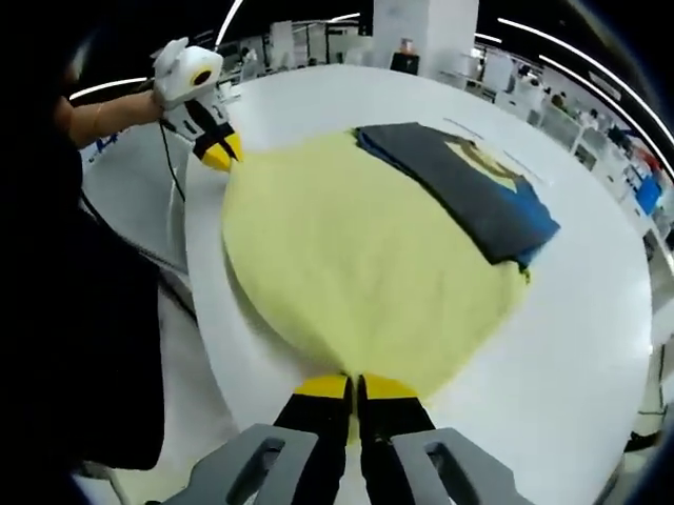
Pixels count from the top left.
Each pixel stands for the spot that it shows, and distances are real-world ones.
> Can you estimate how far the spot at (445, 347) is from the spot at (440, 261)? Tell me briefly.
roughly 7.7 cm
> Given the spot at (450, 198) and the spot at (445, 347), return the one farther from the camera. Answer in a sentence.
The spot at (450, 198) is further away.
> Tell me how far it is between the spot at (476, 124) and the spot at (450, 198). Tell me briefly.
About 40.8 cm, straight-line.
> Camera distance of the spot at (162, 240)? Answer in a sentence.
It's 18.7 cm away.
> At what distance from the camera does the spot at (440, 261) appear? Tell me briefly.
Maybe 18.7 cm.
> So how far away from us is the spot at (448, 301) in this picture? Tell me briefly.
About 16.6 cm from the camera.
> I need to know which is nearer the camera, the spot at (222, 190) or the spot at (476, 124). Tell me briefly.
The spot at (222, 190), it seems.
